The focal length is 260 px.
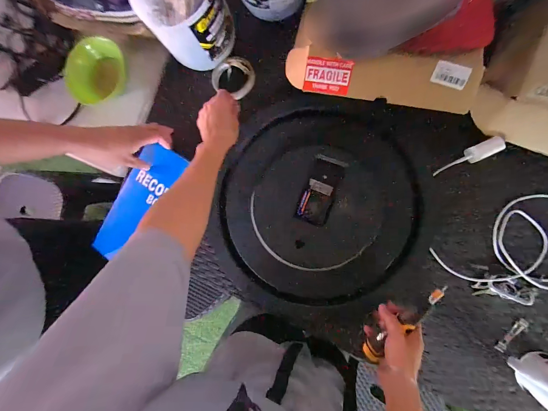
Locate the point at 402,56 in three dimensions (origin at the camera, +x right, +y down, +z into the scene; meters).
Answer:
(0.225, -0.262, 0.448)

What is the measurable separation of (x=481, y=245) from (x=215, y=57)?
641 millimetres

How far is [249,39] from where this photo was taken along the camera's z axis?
533 millimetres

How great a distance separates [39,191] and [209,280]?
0.902 metres

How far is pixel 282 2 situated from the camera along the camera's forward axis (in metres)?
0.484

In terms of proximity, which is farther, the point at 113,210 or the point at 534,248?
the point at 113,210

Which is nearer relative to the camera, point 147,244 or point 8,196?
point 147,244

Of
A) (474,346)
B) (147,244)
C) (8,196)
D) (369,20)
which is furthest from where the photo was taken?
(8,196)

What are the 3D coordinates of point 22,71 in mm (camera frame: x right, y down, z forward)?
(-599, -319, 609)

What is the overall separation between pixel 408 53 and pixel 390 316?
45.7 centimetres

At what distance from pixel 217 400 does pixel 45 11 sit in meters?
0.802

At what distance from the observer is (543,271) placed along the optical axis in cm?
46.3

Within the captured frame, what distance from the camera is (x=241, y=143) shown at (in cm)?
54.8

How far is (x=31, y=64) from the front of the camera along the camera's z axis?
619mm

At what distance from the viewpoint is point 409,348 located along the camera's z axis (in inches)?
16.43

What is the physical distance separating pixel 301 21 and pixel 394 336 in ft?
1.936

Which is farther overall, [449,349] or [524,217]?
[449,349]

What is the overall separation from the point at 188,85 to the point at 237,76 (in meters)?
0.120

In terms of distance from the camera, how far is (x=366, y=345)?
1.519ft

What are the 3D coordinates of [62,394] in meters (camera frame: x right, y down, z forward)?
(-0.121, 0.108, 0.146)

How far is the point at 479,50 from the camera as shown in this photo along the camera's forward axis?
39.3 centimetres

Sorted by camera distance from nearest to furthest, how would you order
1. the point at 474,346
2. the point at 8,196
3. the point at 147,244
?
the point at 147,244 < the point at 474,346 < the point at 8,196

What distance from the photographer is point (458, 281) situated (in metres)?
0.499
